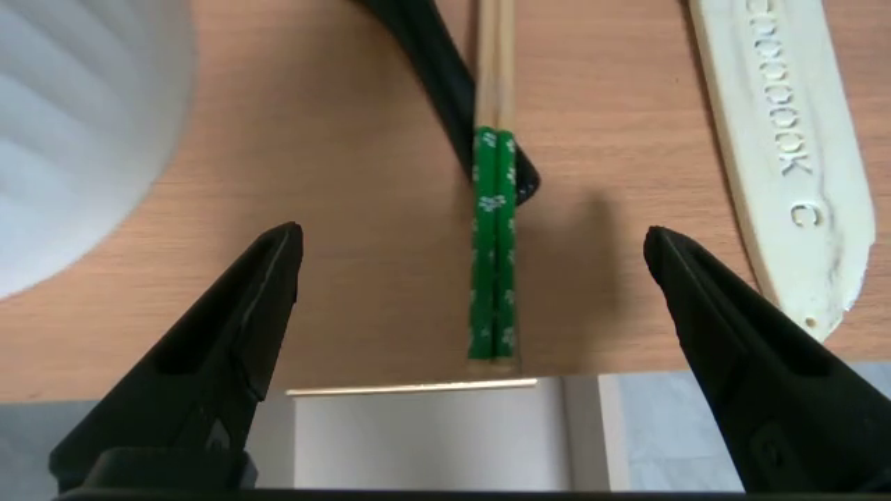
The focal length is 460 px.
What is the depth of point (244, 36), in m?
0.176
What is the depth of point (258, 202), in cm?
16.1
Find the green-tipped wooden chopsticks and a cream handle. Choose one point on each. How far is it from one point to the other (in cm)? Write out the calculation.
Green-tipped wooden chopsticks: at (493, 237), depth: about 15.2 cm
Cream handle: at (787, 153), depth: about 15.6 cm
Difference in the image plane: about 10.7 cm
Depth difference = 15.6 - 15.2 = 0.4 cm
Total distance = sqrt(difference in the image plane^2 + depth difference^2) = sqrt(10.7^2 + 0.4^2) = 10.7 cm
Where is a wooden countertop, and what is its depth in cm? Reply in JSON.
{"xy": [365, 306], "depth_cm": 15.4}
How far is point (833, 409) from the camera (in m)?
0.072
